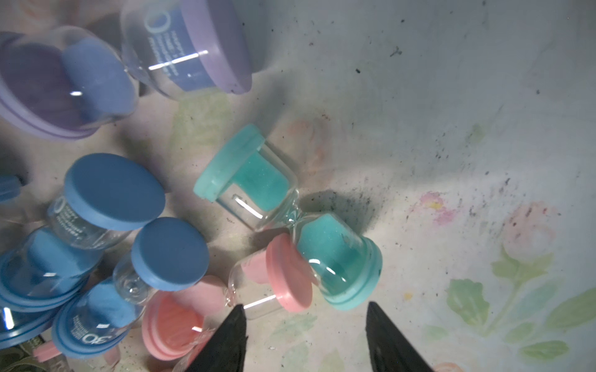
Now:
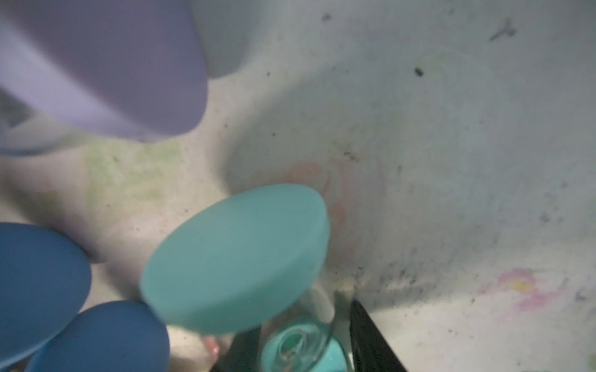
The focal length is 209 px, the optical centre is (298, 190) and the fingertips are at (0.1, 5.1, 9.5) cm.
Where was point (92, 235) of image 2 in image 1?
[166, 170]
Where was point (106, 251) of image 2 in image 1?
[173, 182]
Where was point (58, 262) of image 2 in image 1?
[148, 183]
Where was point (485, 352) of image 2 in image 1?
[423, 262]
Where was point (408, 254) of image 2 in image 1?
[363, 181]
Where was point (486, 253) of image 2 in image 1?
[409, 181]
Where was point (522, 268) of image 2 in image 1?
[433, 192]
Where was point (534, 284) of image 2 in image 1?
[442, 203]
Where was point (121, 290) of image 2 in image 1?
[177, 214]
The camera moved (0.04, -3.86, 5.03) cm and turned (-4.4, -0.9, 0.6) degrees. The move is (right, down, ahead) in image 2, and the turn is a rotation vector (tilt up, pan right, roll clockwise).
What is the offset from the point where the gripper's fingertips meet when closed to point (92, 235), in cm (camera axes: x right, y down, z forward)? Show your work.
In image 1: (166, 170)
Lens distortion: small
Corrected for the turn = (166, 170) rotated by (4.4, 0.9, -0.6) degrees = (169, 155)
Disparity in y = 155 − 235 = -80 px
Pixels from centre = 155 − 190 = -35 px
Depth = (focal length × move down − pixels from centre × move ahead) ÷ disparity = (209 × (-3.86) − (-35) × 5.03) ÷ (-80) = (-806.74 − (-176.05)) ÷ (-80) = -630.69 ÷ (-80) = 7.9 cm
Right of the camera = (x − centre x) × depth ÷ focal length = (92 − 298) × 7.9 ÷ 209 = -7.8 cm
Down from the camera = (y − centre y) × depth ÷ focal length = (235 − 190) × 7.9 ÷ 209 = 1.7 cm
From the fingertips = (right, down, depth) − fingertips = (-7.8, 1.7, 7.9) − (0.1, 5.1, 9.5) = (-7.9, -3.4, -1.6) cm
Between the fingers? no
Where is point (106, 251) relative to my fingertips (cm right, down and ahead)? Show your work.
In image 1: (173, 182)
Lens distortion: small
Corrected for the turn = (173, 182) rotated by (4.4, 0.9, -0.6) degrees = (177, 167)
Disparity in y = 167 − 251 = -84 px
Pixels from centre = 167 − 190 = -23 px
Depth = (focal length × move down − pixels from centre × move ahead) ÷ disparity = (209 × (-3.86) − (-23) × 5.03) ÷ (-84) = (-806.74 − (-115.69)) ÷ (-84) = -691.05 ÷ (-84) = 8.2 cm
Right of the camera = (x − centre x) × depth ÷ focal length = (106 − 298) × 8.2 ÷ 209 = -7.5 cm
Down from the camera = (y − centre y) × depth ÷ focal length = (251 − 190) × 8.2 ÷ 209 = 2.4 cm
From the fingertips = (right, down, depth) − fingertips = (-7.5, 2.4, 8.2) − (0.1, 5.1, 9.5) = (-7.6, -2.7, -1.3) cm
Between the fingers? no
